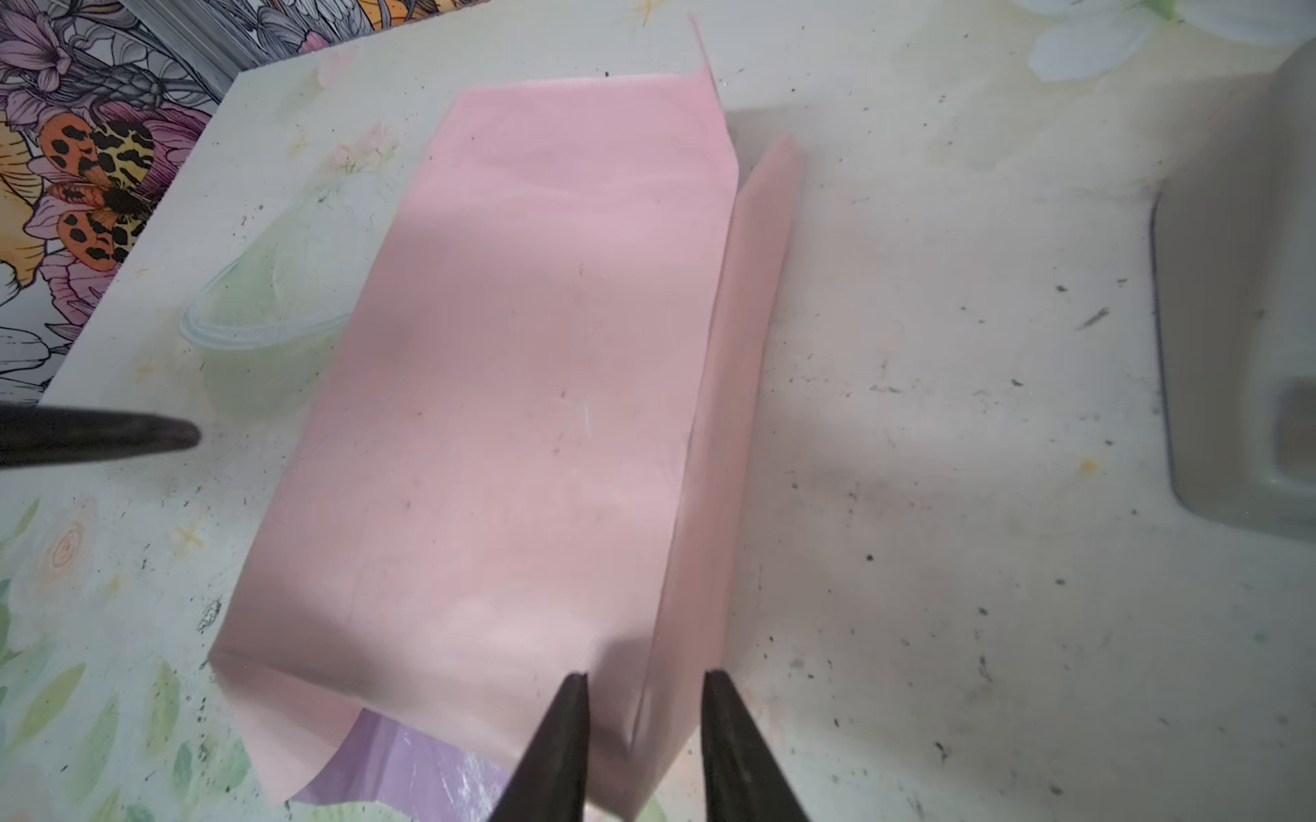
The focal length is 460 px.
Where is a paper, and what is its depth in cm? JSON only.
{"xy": [514, 475], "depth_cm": 12.1}
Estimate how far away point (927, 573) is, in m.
0.152
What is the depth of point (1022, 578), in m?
0.143
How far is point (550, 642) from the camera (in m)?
0.102
